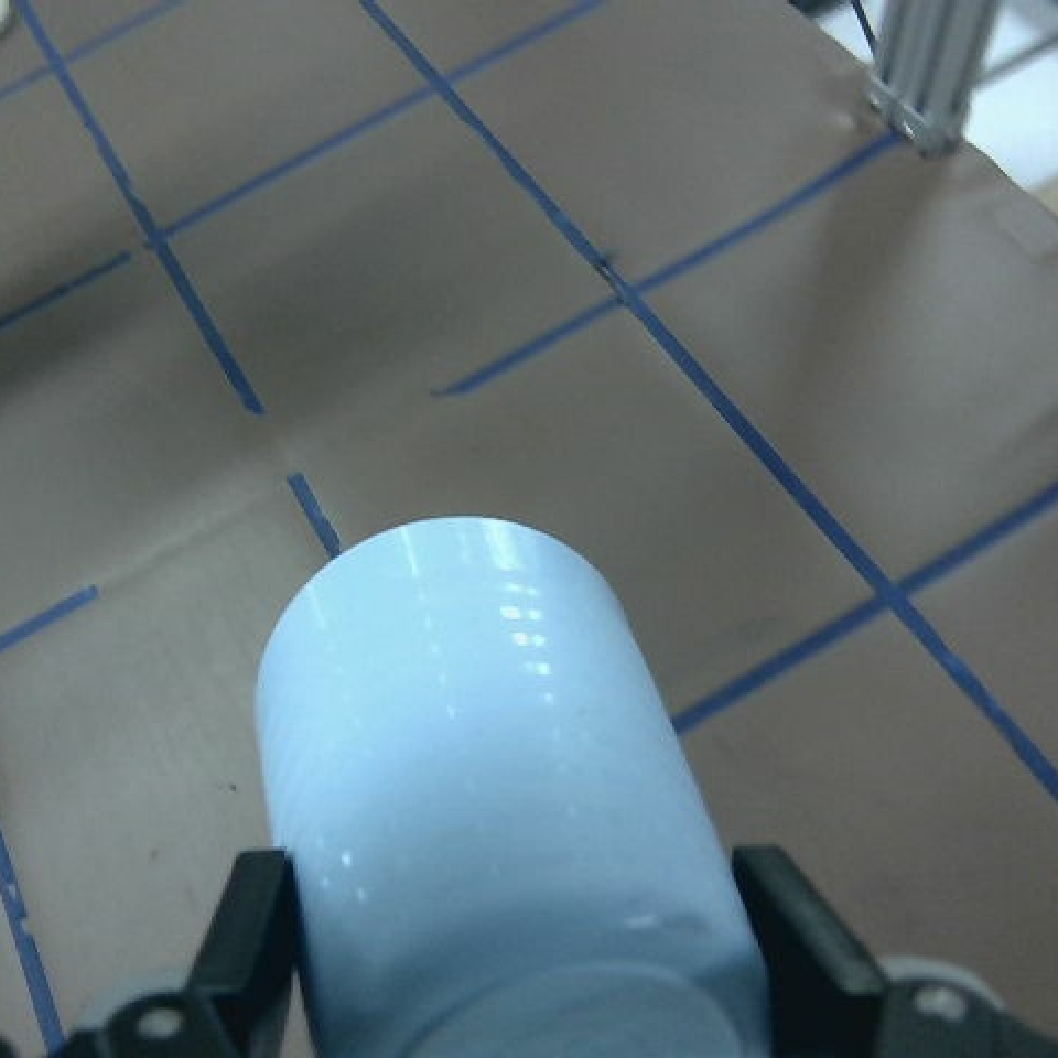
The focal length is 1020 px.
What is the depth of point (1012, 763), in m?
0.485
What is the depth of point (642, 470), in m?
0.590
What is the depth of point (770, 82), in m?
0.698
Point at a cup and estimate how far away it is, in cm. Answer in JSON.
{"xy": [514, 887], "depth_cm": 13.2}
